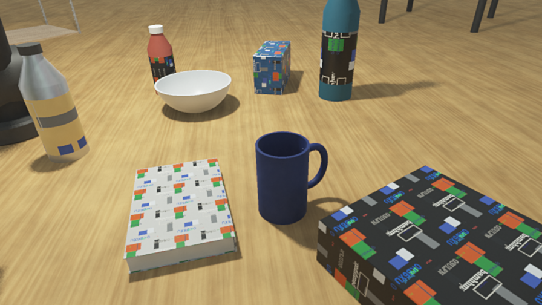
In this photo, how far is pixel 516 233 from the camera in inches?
12.64

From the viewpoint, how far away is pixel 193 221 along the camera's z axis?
0.398 m

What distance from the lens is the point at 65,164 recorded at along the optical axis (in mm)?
557

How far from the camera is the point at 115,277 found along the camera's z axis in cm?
36.0

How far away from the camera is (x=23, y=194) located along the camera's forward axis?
0.489 m

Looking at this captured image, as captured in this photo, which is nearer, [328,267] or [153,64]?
[328,267]

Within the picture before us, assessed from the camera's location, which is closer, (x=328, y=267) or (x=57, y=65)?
(x=328, y=267)

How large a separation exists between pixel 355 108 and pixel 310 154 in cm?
21.8

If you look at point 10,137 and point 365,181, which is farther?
point 10,137

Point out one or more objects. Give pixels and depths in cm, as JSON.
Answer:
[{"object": "book", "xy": [178, 216], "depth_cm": 40.6}, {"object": "mug", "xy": [285, 175], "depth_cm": 38.5}, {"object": "bottle", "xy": [159, 54], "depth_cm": 76.2}, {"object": "bowl", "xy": [192, 87], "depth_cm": 79.2}]

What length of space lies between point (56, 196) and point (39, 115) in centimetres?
13.4

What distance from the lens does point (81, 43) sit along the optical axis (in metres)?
1.310

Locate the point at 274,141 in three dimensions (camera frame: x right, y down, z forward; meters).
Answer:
(0.004, -0.014, 0.430)

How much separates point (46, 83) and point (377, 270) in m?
0.516

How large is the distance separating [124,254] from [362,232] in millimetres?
248

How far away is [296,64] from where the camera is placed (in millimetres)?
1013

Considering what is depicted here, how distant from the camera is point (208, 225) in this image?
1.284 ft

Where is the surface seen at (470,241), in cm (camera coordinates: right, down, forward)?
(18.6, 8.3, 31.4)
